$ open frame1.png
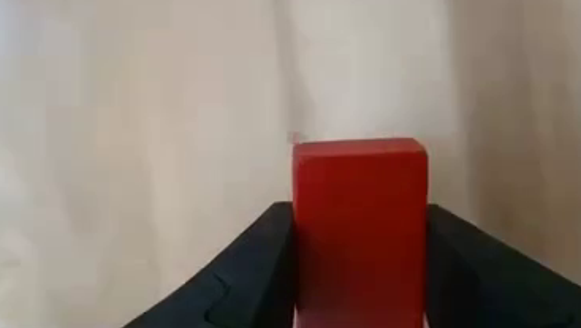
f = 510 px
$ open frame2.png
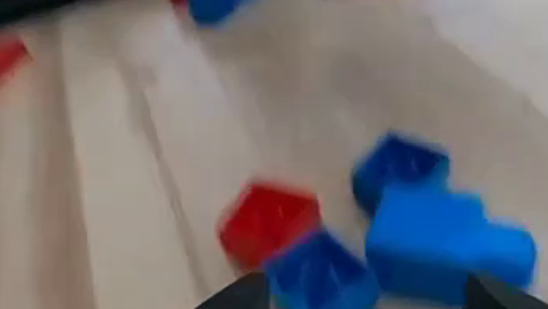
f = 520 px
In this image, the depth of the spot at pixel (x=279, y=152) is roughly 275 millimeters.
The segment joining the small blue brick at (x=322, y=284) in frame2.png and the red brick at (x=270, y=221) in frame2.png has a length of 39 millimeters.
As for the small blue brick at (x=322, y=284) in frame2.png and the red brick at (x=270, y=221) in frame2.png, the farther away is the red brick.
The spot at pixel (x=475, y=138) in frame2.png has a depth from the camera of 254 millimeters.
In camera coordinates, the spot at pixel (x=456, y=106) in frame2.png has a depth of 277 millimeters.
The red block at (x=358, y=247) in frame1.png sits 96 millimeters from the camera.
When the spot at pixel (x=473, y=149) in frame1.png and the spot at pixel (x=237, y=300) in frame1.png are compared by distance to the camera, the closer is the spot at pixel (x=237, y=300) in frame1.png.
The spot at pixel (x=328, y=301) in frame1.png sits 99 millimeters from the camera.
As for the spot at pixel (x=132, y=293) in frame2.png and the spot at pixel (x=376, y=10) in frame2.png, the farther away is the spot at pixel (x=376, y=10) in frame2.png.
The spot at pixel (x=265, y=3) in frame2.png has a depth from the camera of 414 millimeters.
